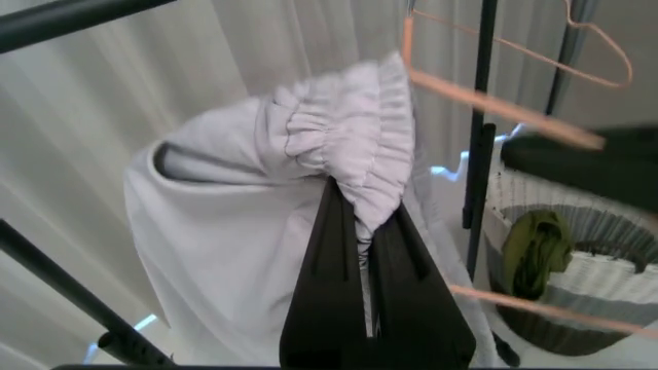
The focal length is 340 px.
Q1. What depth would a depth sensor at the camera report for the spot at (630,24) (m)?
A1. 1.146

Q2. What depth would a depth sensor at the camera report for the spot at (94,216) (m)?
A2. 1.027

Q3. What depth would a depth sensor at the camera report for the spot at (541,101) (m)?
A3. 1.625

Q4. What depth would a depth sensor at the camera report for the spot at (259,29) (m)?
A4. 0.961

Q5. What depth would a depth sensor at the camera report for the spot at (95,116) (m)?
A5. 0.904

Q6. What depth would a depth sensor at the camera report for the spot at (53,311) (m)?
A6. 1.150

Q7. is the spot at (80,198) further away than 2 m from cam
A7. No

Q8. Tell me the distance between the spot at (80,198) and the spot at (259,29). (Unit: m)
A8. 0.729

